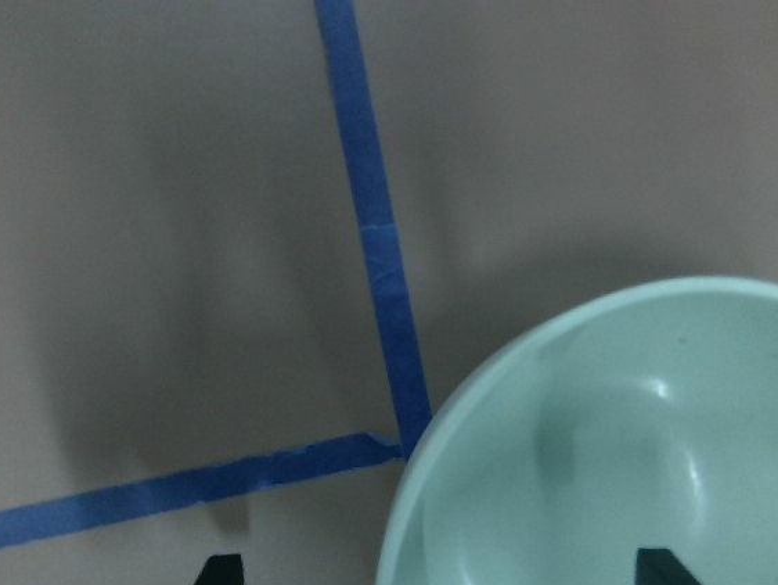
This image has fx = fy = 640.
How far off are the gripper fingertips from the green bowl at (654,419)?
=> 7.3 cm
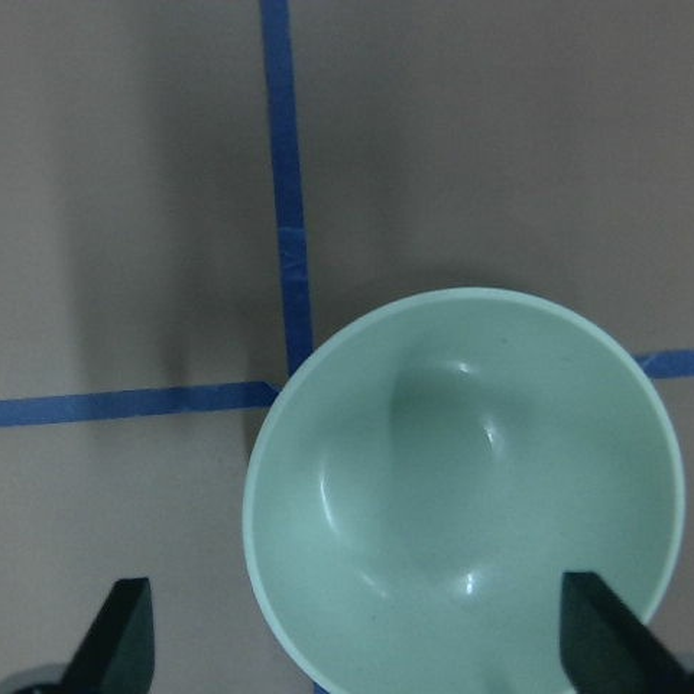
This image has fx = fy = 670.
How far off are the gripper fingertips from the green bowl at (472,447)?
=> 10.2 cm
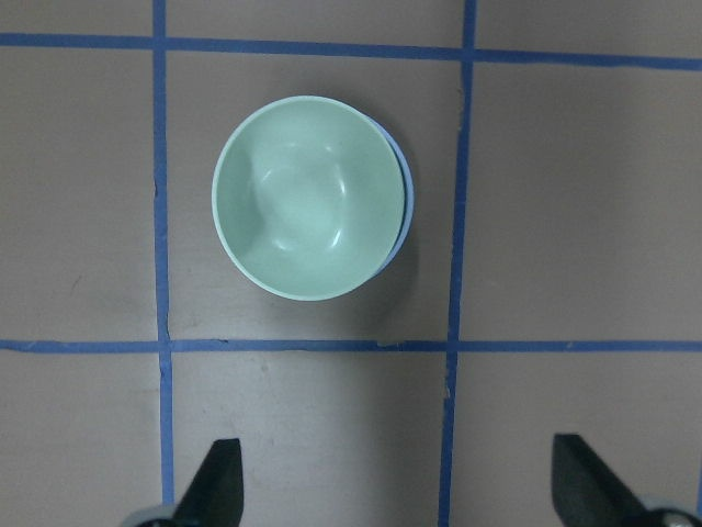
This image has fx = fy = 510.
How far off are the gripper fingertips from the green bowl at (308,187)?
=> 27.4 cm
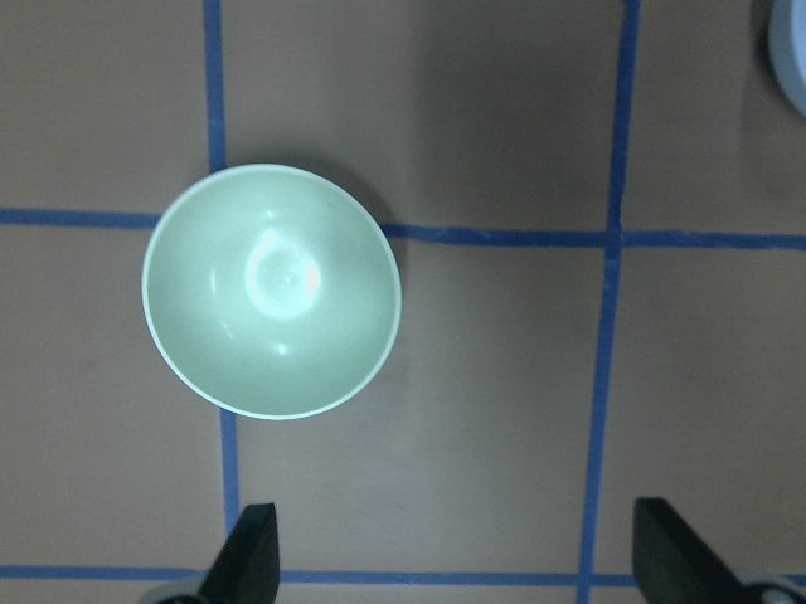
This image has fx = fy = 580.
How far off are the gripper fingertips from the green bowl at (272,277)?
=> 22.5 cm
